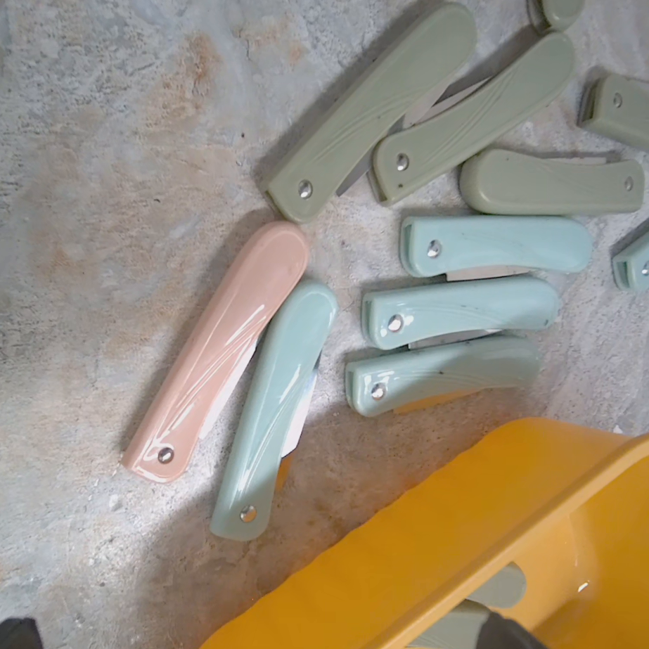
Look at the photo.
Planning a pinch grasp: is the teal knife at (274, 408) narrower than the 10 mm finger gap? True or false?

false

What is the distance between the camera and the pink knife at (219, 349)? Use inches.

6.3 in

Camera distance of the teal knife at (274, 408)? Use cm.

17.4 cm

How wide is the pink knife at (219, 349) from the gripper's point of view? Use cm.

2.0 cm

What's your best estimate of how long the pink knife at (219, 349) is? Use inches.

3.8 in

